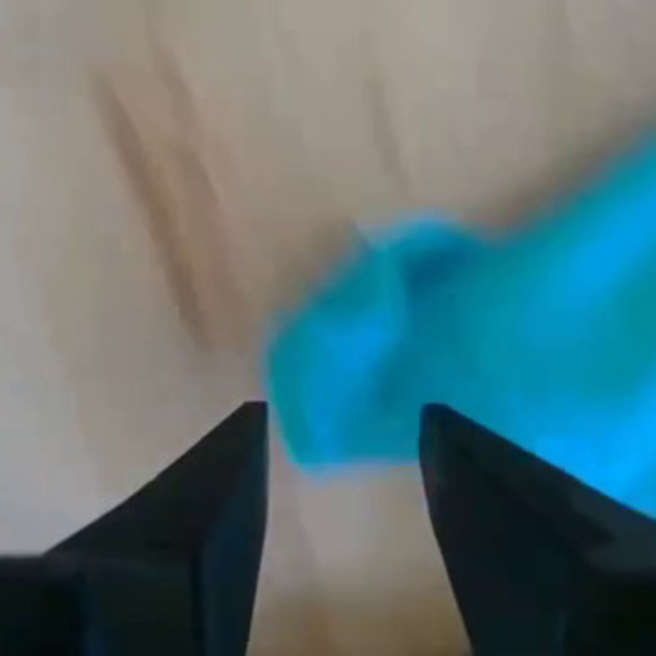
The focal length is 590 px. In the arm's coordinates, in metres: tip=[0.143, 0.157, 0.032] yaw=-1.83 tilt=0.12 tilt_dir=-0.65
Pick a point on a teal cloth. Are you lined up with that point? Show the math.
Teal cloth: at (649, 334)
Going straight down, the gripper lands at: (341, 373)
Error right in the image: about 0.076 m
Error up in the image: about 0.009 m
Image right, in the arm's axes = (cos(yaw), sin(yaw)) = (cos(-1.83), sin(-1.83)) = (-0.256, -0.967)
Image up, in the arm's axes = (-sin(yaw), cos(yaw)) = (0.967, -0.256)
Move = error right * image right + error up * image up = 0.076 * (-0.256, -0.967) + 0.009 * (0.967, -0.256) = (-0.011, -0.076) m
Target = tip + move = (0.143, 0.157) + (-0.011, -0.076) = (0.132, 0.081) m
Length of the move = sqrt((-0.011)^2 + (-0.076)^2) = 0.077 m
Lined up (within 0.02 m)? 0.077 >= 0.02, so no
